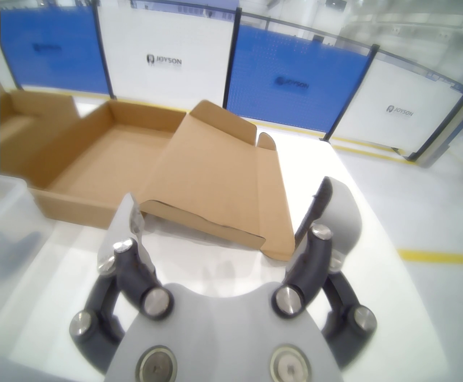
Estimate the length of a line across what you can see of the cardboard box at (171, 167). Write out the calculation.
Physical size ~ 48.4 cm
Edges: (46, 145), (283, 187)
Apparent size = sqrt((283 - 46)**2 + (187 - 145)**2) = 241 px
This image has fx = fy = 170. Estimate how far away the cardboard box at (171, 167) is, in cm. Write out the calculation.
Depth = focal length * physical size / apparent size = 170 * 48.4 / 241 = 34.1 cm
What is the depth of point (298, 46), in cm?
176.2
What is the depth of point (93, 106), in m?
0.538
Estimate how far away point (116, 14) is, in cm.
164.4
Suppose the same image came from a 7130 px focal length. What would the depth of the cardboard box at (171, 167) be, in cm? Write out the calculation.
Depth = focal length * physical size / apparent size = 7130 * 48.4 / 241 = 1431.9 cm
